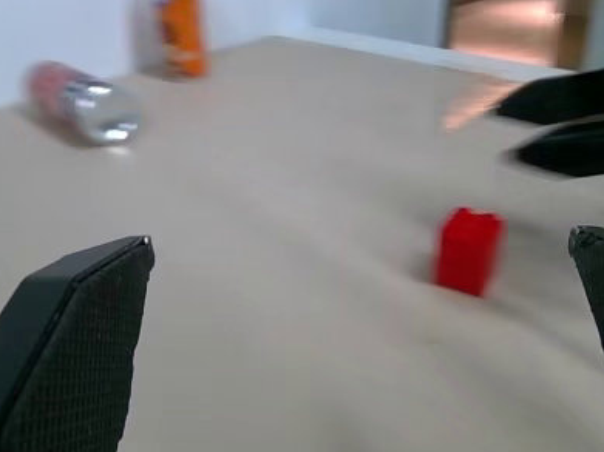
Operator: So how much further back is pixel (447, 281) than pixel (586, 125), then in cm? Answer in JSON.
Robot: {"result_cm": 6.2}
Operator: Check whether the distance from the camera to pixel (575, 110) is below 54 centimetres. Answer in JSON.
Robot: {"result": true}
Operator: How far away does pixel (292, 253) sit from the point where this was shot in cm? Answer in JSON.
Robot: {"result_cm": 37.8}
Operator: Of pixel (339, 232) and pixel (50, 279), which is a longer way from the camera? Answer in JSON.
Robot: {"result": "pixel (339, 232)"}
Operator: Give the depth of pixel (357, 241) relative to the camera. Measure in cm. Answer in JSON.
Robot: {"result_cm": 38.8}
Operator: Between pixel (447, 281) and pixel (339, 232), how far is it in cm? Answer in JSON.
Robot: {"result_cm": 8.6}
